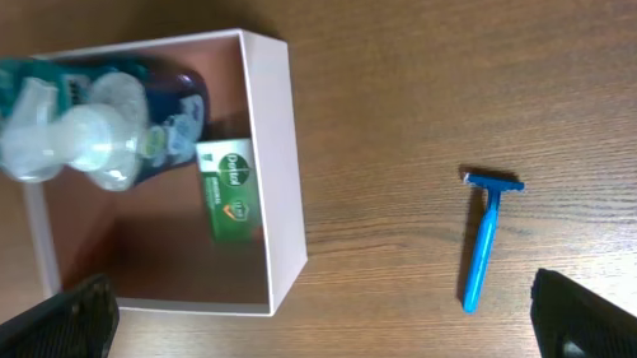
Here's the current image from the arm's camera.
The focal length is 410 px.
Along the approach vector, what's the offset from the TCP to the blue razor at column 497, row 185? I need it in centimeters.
20
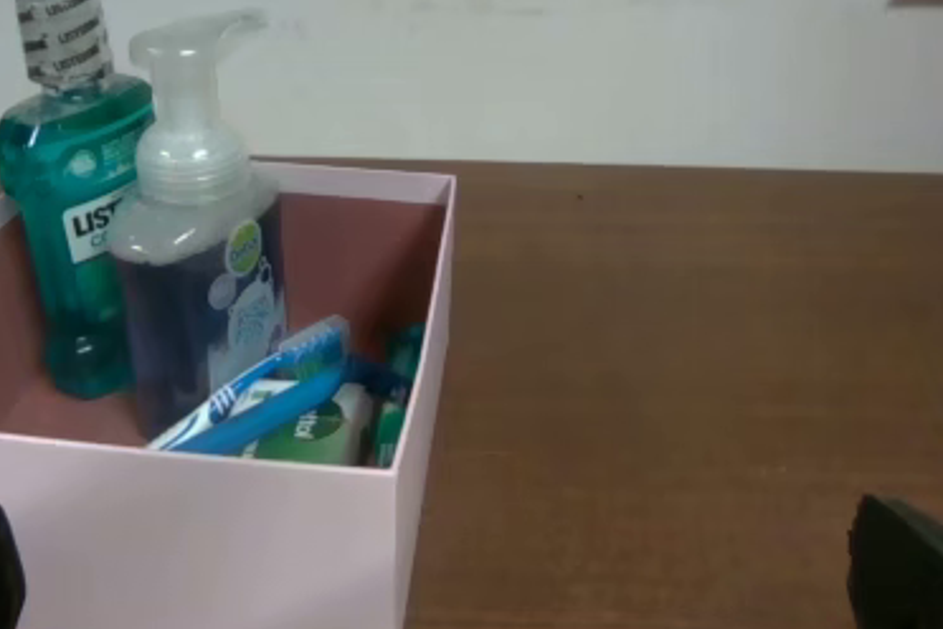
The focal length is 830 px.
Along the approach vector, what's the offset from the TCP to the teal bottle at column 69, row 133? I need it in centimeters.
24
